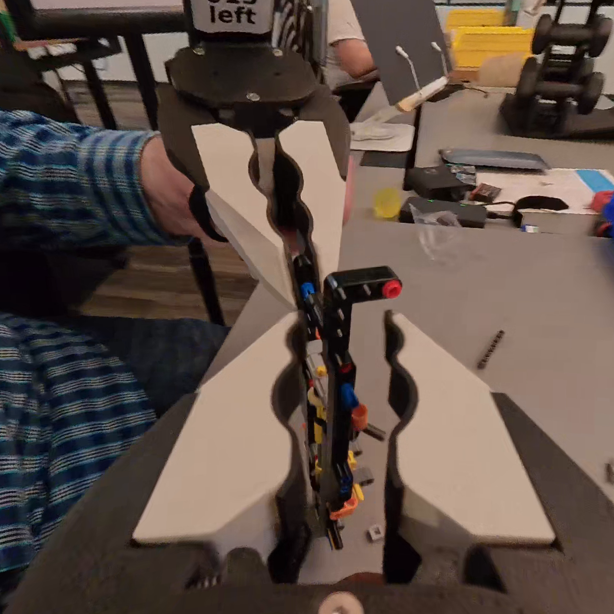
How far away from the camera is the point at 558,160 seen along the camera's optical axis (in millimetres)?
807

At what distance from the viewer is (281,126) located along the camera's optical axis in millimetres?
216

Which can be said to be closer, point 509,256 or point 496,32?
point 509,256

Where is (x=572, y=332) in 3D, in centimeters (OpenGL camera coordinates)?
(27.3, -2.8, -36.5)

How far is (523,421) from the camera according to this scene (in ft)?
0.256

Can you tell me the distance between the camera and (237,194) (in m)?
0.175

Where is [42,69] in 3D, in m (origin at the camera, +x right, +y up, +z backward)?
(-1.337, 1.194, -2.305)

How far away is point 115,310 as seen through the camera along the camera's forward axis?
166.2 cm

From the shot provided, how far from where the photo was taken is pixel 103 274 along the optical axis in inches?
73.83

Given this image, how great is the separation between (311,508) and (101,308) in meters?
1.684

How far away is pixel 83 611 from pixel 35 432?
0.949 feet

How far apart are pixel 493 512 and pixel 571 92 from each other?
1116 mm

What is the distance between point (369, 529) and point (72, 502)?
0.690 ft

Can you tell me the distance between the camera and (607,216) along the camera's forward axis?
49.7 cm

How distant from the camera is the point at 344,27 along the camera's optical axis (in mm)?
1569

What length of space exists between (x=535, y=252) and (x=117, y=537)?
0.556 m

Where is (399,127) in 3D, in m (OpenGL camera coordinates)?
(0.246, 0.451, -1.027)

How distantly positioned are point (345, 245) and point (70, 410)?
1.196 feet

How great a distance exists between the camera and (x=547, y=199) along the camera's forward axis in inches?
23.90
